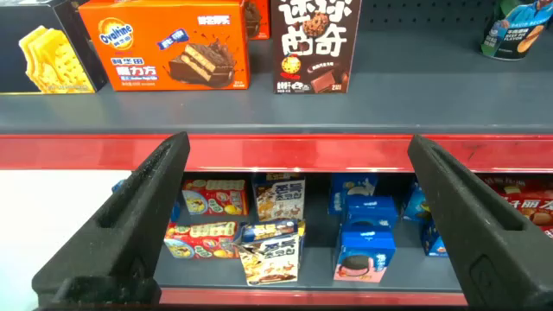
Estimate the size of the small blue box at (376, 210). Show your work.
Actual size ≈ 9.5 cm
Edge pixels: (347, 207), (397, 213)
Size in pixels = √((397 − 347)² + (213 − 207)²) = 50 px
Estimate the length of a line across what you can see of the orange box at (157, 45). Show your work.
Actual size ≈ 17.3 cm
Edge pixels: (94, 45), (246, 45)
Size in pixels = 246 − 94 = 152 px
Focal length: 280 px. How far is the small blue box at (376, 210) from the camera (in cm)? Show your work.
Depth = focal length × actual size / size in pixels = 280 × 9.5 / 50 = 53.2 cm
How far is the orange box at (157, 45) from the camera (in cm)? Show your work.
Depth = focal length × actual size / size in pixels = 280 × 17.3 / 152 = 31.9 cm
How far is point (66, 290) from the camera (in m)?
0.063
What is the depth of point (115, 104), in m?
0.336
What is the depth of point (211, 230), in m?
0.583
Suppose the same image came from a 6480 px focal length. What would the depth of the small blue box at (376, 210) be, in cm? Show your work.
Depth = focal length × actual size / size in pixels = 6480 × 9.5 / 50 = 1231.2 cm
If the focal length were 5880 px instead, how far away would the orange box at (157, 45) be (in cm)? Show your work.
Depth = focal length × actual size / size in pixels = 5880 × 17.3 / 152 = 669.2 cm
